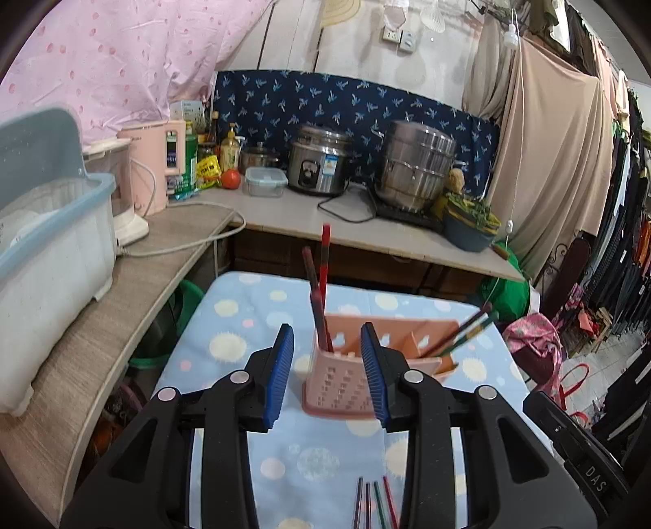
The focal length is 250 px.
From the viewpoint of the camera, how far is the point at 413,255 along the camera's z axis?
2.329ft

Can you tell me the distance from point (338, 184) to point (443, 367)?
80.5cm

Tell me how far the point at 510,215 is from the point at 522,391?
3.072ft

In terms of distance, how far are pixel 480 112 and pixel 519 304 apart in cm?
98.3

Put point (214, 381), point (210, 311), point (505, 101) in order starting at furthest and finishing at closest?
point (505, 101)
point (210, 311)
point (214, 381)

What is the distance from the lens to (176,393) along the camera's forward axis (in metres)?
0.064

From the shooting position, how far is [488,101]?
87.5cm

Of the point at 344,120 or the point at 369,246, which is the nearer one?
the point at 369,246

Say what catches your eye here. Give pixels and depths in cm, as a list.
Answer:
- light blue spotted cover [228,326]: 40.1 cm
- rice cooker [322,165]: 86.0 cm
- steel steamer pot [417,165]: 77.2 cm
- pink perforated utensil caddy [346,383]: 24.9 cm
- counter [366,232]: 75.3 cm

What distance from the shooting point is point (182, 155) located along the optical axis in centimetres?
54.2

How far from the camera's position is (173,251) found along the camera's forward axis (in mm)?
437

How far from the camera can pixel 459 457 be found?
0.800 ft

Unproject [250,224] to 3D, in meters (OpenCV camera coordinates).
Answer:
(-0.206, -0.107, 0.658)

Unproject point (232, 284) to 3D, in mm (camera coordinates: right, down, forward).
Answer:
(-196, 44, 498)

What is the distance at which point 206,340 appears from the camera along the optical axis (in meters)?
0.364

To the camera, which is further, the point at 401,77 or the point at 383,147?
the point at 401,77

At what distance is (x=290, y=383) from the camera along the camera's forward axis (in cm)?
33.4

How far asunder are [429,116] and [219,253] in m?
1.095
